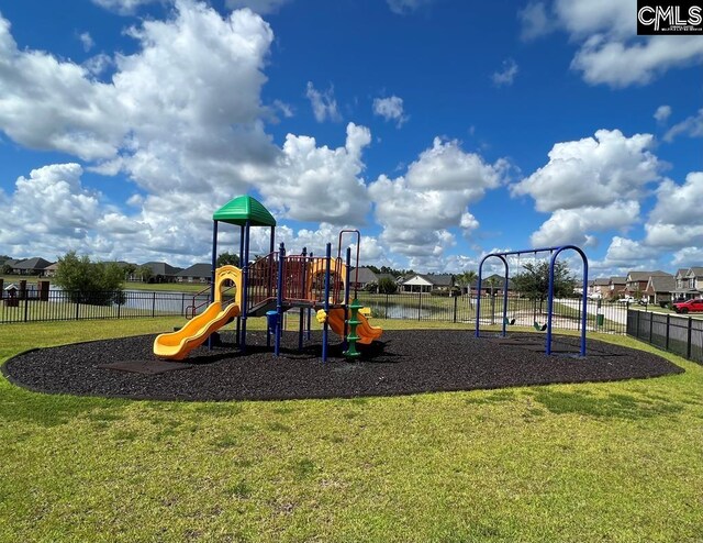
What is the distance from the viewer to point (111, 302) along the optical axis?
2548 centimetres

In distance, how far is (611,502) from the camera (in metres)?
3.54

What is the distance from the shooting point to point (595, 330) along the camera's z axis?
19938 millimetres

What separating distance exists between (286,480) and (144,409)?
2967mm

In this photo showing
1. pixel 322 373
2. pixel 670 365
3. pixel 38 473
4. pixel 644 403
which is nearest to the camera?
pixel 38 473

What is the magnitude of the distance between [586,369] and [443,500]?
7.25 metres

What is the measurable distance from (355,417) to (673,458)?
3.39m

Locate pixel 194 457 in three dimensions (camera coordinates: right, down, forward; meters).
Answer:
(-1.47, 1.74, 4.25)

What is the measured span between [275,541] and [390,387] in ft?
14.9

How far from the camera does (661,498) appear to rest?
143 inches

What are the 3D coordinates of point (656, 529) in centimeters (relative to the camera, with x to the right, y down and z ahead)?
(213, 180, 317)

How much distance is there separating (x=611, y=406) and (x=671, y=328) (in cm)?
862

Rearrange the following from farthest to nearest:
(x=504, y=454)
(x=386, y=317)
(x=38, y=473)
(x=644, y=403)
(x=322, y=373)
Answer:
1. (x=386, y=317)
2. (x=322, y=373)
3. (x=644, y=403)
4. (x=504, y=454)
5. (x=38, y=473)

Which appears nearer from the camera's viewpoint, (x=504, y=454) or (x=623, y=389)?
(x=504, y=454)

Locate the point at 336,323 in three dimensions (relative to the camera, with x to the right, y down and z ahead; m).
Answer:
(-0.34, 1.21, 10.55)

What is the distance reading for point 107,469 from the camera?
12.9 ft

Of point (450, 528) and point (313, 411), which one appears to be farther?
point (313, 411)

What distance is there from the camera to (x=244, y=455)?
434 cm

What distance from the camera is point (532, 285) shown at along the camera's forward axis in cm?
3450

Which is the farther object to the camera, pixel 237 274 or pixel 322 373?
pixel 237 274

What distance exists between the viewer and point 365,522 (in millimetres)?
3156

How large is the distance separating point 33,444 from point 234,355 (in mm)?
5718

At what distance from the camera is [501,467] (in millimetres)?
4184
